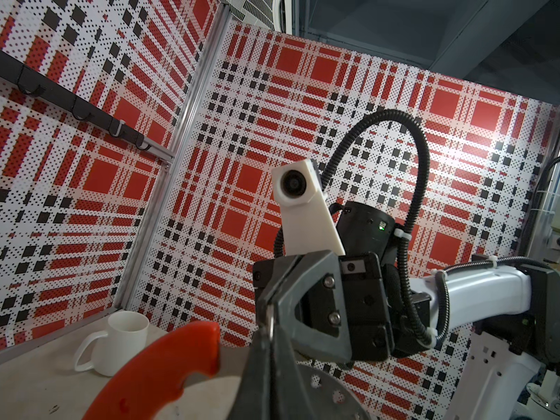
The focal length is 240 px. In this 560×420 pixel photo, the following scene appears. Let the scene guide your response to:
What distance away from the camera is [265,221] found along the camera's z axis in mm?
721

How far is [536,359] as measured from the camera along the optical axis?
0.33 meters

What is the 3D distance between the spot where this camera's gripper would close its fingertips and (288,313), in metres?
0.02

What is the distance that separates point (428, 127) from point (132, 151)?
821mm

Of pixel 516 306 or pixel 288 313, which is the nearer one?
pixel 288 313

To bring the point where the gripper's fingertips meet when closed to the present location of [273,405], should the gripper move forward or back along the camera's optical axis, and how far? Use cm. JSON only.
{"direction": "back", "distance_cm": 3.2}

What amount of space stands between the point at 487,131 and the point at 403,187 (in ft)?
0.89

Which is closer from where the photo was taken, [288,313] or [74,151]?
[288,313]

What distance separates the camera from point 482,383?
351 mm

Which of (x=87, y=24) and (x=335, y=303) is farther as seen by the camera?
(x=87, y=24)

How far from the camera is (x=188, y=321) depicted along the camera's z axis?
725mm

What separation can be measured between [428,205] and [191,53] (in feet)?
2.63

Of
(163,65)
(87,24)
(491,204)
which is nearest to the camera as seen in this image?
(87,24)

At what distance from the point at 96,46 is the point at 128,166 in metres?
0.26

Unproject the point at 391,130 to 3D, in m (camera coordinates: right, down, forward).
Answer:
(0.324, -0.220, 0.706)

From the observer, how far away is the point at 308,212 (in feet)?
0.65

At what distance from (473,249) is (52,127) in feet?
3.28

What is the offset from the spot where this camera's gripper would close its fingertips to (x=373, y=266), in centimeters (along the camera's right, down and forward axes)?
(7.4, -1.1, 8.5)

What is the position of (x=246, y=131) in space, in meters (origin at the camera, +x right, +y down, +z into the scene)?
(-0.108, -0.232, 0.744)

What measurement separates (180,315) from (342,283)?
70.2cm

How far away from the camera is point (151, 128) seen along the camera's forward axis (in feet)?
2.06

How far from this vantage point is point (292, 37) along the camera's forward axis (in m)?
0.75

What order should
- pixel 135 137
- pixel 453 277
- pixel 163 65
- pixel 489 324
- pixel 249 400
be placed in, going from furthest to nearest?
pixel 163 65 → pixel 135 137 → pixel 489 324 → pixel 453 277 → pixel 249 400

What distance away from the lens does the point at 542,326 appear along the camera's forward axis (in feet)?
1.04

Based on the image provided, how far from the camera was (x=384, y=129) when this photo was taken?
708 millimetres

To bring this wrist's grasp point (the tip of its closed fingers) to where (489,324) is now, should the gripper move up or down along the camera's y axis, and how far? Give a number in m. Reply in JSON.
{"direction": "down", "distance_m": 0.107}

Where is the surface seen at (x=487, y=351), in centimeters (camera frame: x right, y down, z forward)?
(30.2, 19.4, 36.1)
